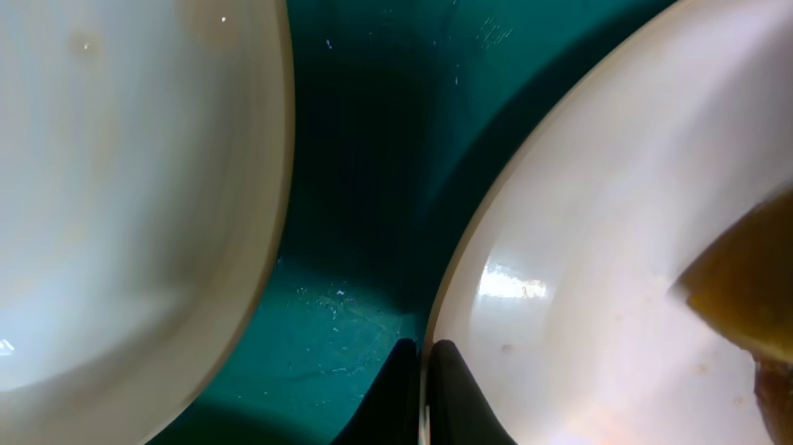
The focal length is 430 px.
Q: Right or left: which direction should I push the white plate at (596, 234) to close its gap with the photo's centre line?
Options: left | right
A: left
Q: Camera's-eye view: which sideways move, right or left, would carry the gripper clear of the yellow sponge at (780, 287)?
Options: left | right
A: left
Q: To drop the white plate at (596, 234) out of the shot soonest, which way should the camera pan, right or left?
Options: right | left
A: left
